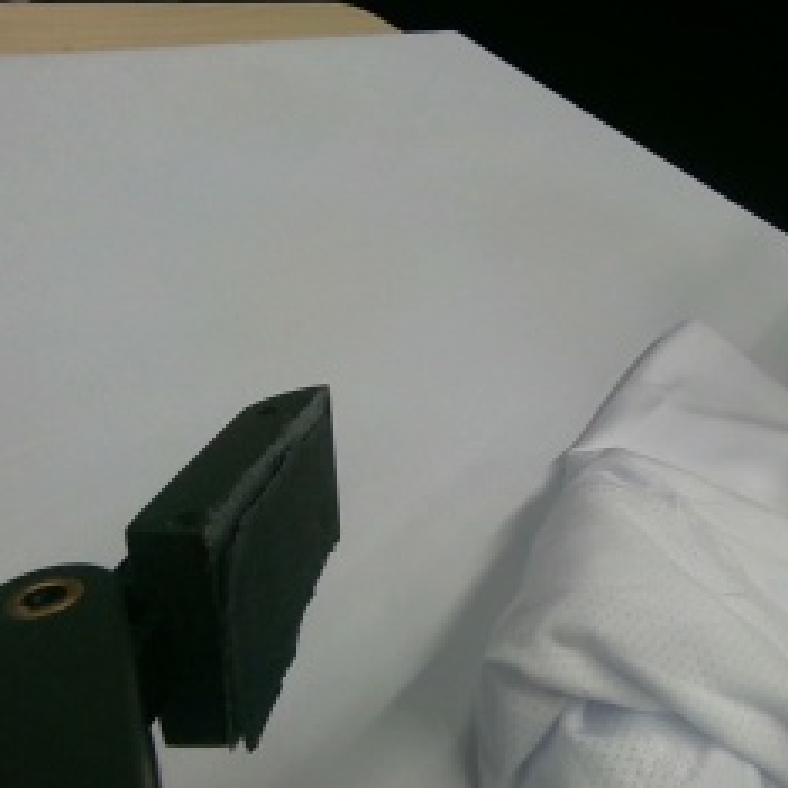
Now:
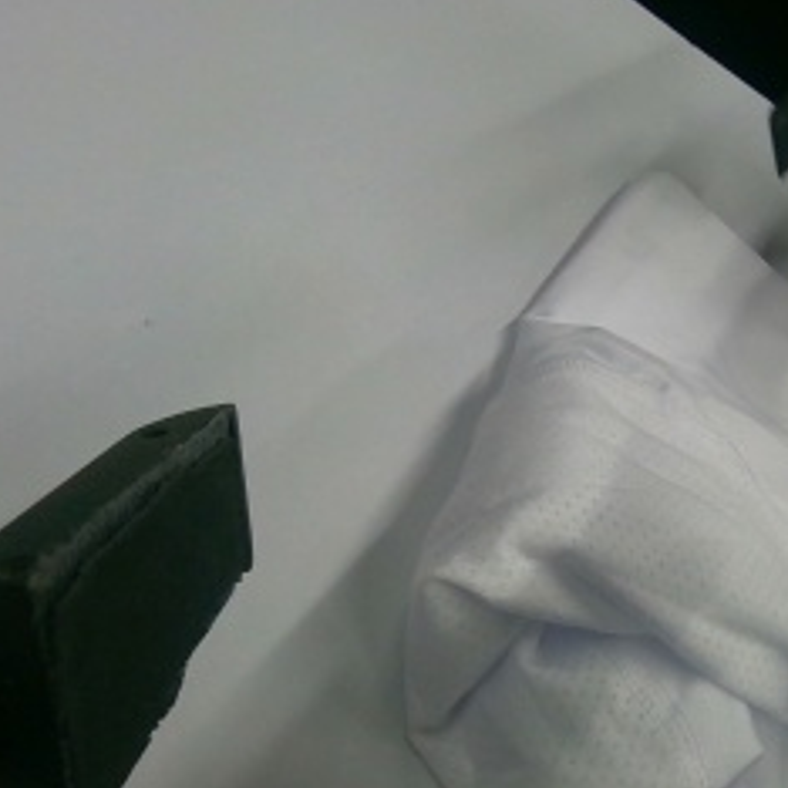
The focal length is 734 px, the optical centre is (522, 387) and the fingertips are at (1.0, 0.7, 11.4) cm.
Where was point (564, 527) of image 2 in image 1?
[586, 618]
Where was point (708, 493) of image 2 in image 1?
[710, 591]
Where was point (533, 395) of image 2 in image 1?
[568, 514]
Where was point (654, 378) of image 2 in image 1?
[663, 491]
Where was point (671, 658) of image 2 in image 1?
[690, 729]
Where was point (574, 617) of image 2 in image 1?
[603, 694]
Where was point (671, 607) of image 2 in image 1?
[682, 685]
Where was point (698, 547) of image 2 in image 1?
[698, 632]
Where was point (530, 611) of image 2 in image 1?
[566, 688]
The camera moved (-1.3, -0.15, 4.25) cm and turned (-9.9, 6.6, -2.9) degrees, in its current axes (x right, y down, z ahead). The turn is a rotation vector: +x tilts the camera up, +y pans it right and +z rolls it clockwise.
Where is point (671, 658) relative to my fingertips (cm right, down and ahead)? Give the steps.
In image 1: (690, 729)
Lens distortion: small
Without the rotation = (690, 729) rotated by (9.9, -6.6, 2.9) degrees = (582, 586)
Disparity in x = 582 - 671 = -89 px
Pixels from centre = 582 - 522 = 60 px
Depth = (focal length * move right - pixels from centre * move ahead) / disparity = (734 * (-1.3) - 60 * 4.25) / (-89) = (-954.2 - 255) / (-89) = -1209.2 / (-89) = 13.6 cm
Right of the camera = (x - centre x) * depth / focal length = (671 - 522) * 13.6 / 734 = 2.8 cm
Down from the camera = (y - centre y) * depth / focal length = (658 - 387) * 13.6 / 734 = 5.0 cm
Offset = (right, down, depth) - fingertips = (2.8, 5.0, 13.6) - (1.0, 0.7, 11.4) = (1.8, 4.3, 2.2) cm
Between the fingers? no
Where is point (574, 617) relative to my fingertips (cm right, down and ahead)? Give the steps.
In image 1: (603, 694)
Lens distortion: small
Without the rotation = (603, 694) rotated by (9.9, -6.6, 2.9) degrees = (504, 554)
Disparity in x = 504 - 574 = -70 px
Pixels from centre = 504 - 522 = -18 px
Depth = (focal length * move right - pixels from centre * move ahead) / disparity = (734 * (-1.3) - (-18) * 4.25) / (-70) = (-954.2 - (-76.5)) / (-70) = -877.7 / (-70) = 12.5 cm
Right of the camera = (x - centre x) * depth / focal length = (574 - 522) * 12.5 / 734 = 0.9 cm
Down from the camera = (y - centre y) * depth / focal length = (617 - 387) * 12.5 / 734 = 3.9 cm
Offset = (right, down, depth) - fingertips = (0.9, 3.9, 12.5) - (1.0, 0.7, 11.4) = (-0.1, 3.2, 1.1) cm
Between the fingers? no
